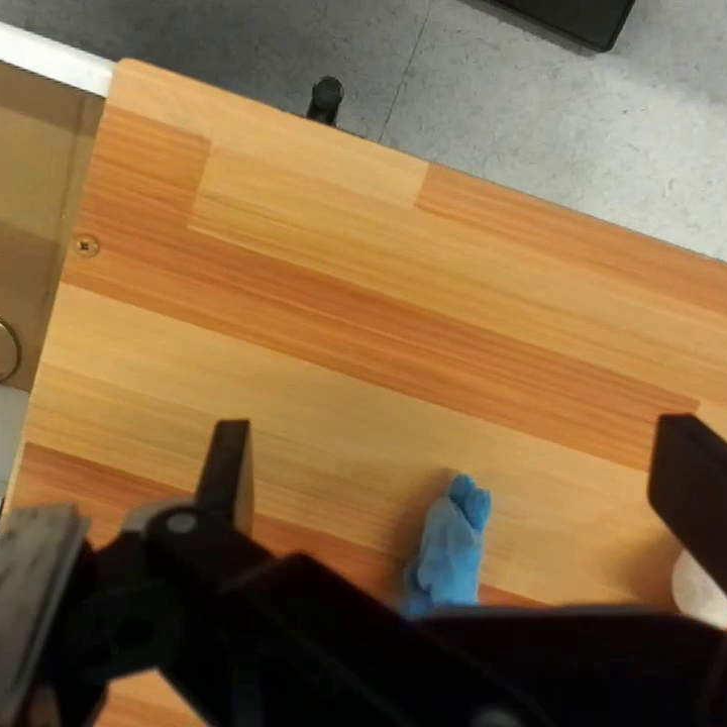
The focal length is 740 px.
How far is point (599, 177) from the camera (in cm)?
80.7
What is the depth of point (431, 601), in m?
0.280
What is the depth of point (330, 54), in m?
0.789
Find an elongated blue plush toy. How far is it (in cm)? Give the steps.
Pixel: (440, 574)
Opposite edges: (421, 542), (482, 552)
Apparent size = √((482 - 421)² + (552 - 542)²) = 62 px
Physical size ≈ 2.2 cm
Distance from the camera = focal length · physical size / apparent size = 740 · 2.2 / 62 = 26.3 cm
